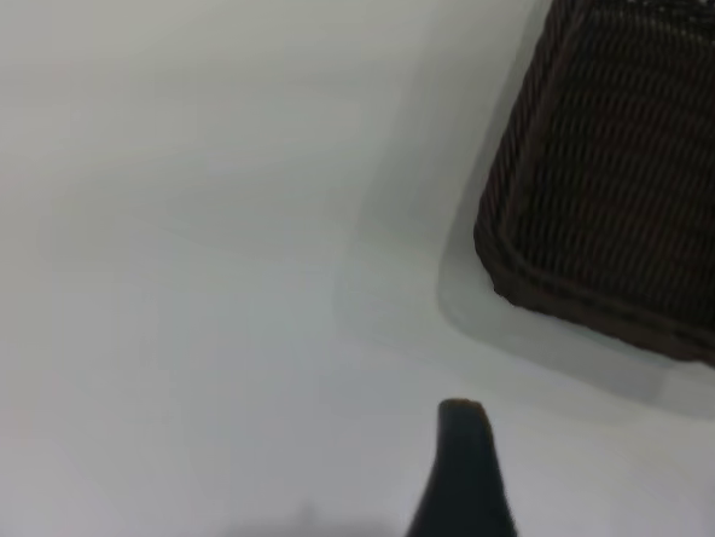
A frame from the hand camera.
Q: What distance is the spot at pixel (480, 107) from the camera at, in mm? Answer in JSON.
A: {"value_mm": 511}
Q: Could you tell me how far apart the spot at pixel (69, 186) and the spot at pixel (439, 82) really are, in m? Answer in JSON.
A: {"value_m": 0.258}
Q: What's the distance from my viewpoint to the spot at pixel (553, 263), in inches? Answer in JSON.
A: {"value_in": 17.7}
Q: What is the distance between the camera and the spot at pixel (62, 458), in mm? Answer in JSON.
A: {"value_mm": 441}
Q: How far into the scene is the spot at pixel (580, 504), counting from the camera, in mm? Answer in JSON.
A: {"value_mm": 434}
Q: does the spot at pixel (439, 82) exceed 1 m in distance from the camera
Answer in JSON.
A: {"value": false}
